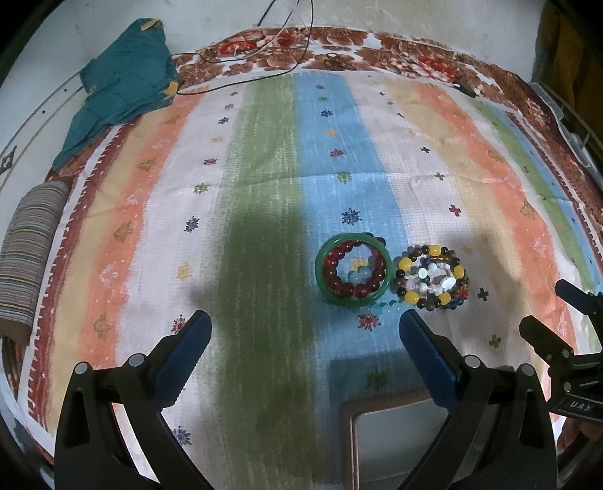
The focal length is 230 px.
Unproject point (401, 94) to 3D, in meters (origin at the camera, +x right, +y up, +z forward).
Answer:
(0.225, 0.360, 0.419)

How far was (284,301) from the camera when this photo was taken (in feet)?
0.700

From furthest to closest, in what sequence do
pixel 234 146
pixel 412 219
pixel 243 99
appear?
pixel 243 99, pixel 234 146, pixel 412 219

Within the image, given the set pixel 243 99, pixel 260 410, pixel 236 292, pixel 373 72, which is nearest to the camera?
pixel 260 410

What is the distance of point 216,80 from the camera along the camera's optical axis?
0.473m

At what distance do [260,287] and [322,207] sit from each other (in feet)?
0.380

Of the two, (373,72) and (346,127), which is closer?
(346,127)

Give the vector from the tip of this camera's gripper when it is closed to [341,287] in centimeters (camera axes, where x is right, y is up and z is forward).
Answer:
(3.3, -0.1, 8.1)

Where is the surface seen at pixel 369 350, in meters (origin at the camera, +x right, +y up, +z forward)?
(0.058, -0.093, 0.192)

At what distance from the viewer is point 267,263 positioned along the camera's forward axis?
23.2 centimetres

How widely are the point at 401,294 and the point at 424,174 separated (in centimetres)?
18.6

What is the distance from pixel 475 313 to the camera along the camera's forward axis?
197 mm

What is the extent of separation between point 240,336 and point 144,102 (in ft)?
2.175

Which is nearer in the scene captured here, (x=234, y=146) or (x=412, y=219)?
(x=412, y=219)

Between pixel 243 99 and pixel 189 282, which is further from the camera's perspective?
pixel 243 99

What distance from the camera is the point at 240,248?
240 millimetres

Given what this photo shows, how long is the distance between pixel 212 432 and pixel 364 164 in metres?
0.360

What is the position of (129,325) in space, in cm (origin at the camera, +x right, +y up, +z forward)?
(-19.8, -8.6, 19.5)

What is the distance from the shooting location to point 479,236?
240 mm

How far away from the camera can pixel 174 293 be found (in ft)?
0.703

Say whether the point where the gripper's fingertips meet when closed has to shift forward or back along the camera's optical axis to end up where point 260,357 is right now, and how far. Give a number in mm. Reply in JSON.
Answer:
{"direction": "forward", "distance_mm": 56}

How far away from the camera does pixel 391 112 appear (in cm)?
37.0

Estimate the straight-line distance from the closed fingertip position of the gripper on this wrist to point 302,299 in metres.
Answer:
0.085

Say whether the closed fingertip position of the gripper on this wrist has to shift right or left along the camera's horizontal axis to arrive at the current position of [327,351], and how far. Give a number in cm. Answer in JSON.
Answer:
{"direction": "right", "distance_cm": 2.0}

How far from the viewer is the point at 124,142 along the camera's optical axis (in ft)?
1.221

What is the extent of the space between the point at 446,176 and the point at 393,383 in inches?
11.10

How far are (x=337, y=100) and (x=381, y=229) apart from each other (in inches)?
12.15
